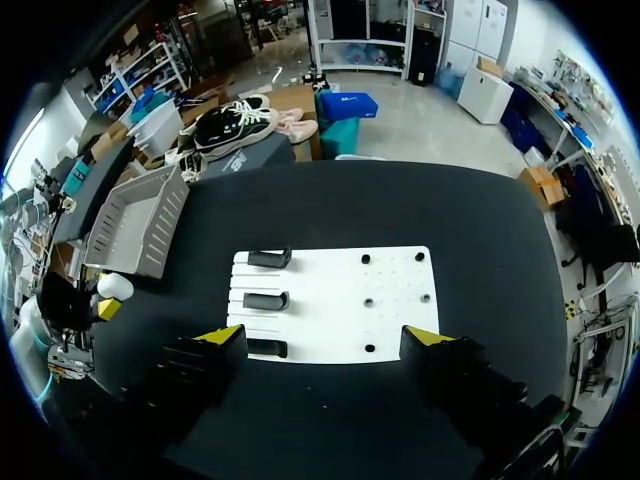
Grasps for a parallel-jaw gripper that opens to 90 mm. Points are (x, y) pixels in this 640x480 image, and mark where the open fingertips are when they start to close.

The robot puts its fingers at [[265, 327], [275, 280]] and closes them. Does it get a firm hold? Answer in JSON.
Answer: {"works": true}

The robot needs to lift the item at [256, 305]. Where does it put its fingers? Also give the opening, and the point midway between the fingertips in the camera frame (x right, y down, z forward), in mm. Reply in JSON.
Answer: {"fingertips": [[270, 318], [271, 289]], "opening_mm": 41, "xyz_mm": [-72, 71, 273]}

